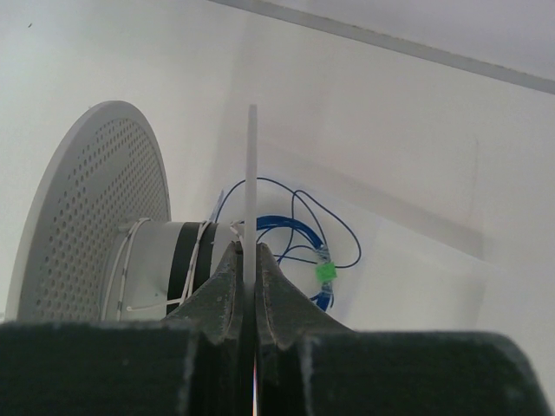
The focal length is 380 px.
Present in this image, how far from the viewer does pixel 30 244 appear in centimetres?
10.3

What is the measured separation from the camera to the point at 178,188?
383mm

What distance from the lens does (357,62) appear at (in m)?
0.454

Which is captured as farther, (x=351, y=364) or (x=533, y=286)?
(x=533, y=286)

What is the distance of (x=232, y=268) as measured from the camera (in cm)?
11.2

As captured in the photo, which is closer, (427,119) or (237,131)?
(237,131)

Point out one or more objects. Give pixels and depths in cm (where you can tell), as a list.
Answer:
- blue cable coil [299, 238]
- translucent sheet [421, 260]: 39.8 cm
- green tag [327, 271]: 36.1 cm

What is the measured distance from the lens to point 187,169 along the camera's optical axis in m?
0.389

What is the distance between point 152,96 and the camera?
40.6cm

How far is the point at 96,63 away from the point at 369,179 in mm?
331

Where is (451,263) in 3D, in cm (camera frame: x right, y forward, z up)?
(18.1, 40.1, -5.8)

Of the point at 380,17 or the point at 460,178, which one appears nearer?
the point at 460,178

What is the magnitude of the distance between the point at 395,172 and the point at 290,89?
15.0 cm

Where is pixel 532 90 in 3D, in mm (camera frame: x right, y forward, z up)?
(312, 477, 145)

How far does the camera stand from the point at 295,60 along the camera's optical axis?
17.45 inches

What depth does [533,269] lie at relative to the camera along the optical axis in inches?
16.20

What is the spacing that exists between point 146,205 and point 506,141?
429 mm

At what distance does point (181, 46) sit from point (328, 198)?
0.244 m
